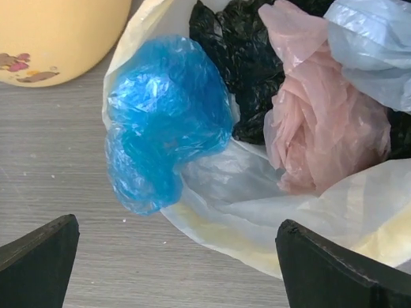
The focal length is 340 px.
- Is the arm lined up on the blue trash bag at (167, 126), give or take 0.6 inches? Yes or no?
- No.
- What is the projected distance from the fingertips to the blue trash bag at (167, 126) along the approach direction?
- 4.4 inches more.
